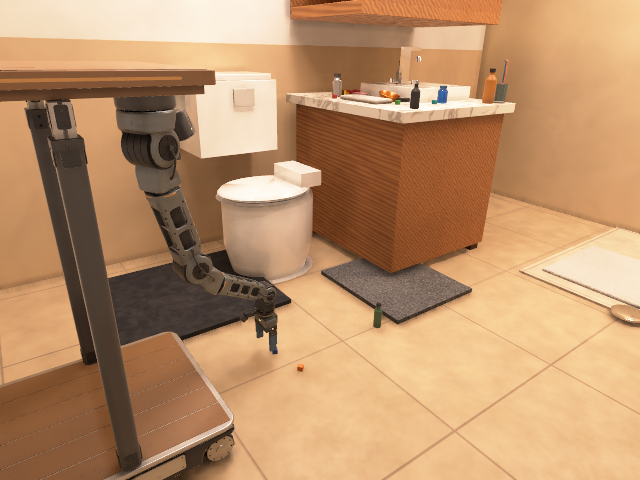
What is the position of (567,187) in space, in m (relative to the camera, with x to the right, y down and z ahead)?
(1.924, -0.408, 3.458)

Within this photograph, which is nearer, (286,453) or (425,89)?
(286,453)

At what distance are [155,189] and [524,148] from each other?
3.33m

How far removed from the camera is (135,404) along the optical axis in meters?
1.36

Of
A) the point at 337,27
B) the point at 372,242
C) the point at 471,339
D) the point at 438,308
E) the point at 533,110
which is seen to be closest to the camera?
the point at 471,339

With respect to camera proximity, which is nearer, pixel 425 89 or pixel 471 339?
pixel 471 339

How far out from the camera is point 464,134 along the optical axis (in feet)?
7.82

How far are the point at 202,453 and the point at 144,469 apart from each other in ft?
0.54

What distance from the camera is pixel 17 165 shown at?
2.13m

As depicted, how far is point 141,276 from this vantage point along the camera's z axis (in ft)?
7.76

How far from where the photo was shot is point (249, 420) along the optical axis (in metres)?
1.50

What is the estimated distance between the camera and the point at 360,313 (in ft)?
6.96

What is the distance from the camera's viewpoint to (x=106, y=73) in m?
0.82

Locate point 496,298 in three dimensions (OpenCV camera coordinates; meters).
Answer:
(0.904, 0.299, 2.277)

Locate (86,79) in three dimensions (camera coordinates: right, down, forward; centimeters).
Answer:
(-42.1, -29.0, 80.3)

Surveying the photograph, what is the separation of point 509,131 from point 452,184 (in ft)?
5.46

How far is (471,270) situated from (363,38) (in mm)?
1728

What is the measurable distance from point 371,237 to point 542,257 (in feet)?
3.71

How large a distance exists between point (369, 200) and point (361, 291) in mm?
505

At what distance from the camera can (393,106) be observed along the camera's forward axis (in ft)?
7.31

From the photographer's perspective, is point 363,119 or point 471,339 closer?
point 471,339

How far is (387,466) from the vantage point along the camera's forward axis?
4.401 feet

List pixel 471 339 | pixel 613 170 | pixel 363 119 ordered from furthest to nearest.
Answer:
pixel 613 170
pixel 363 119
pixel 471 339
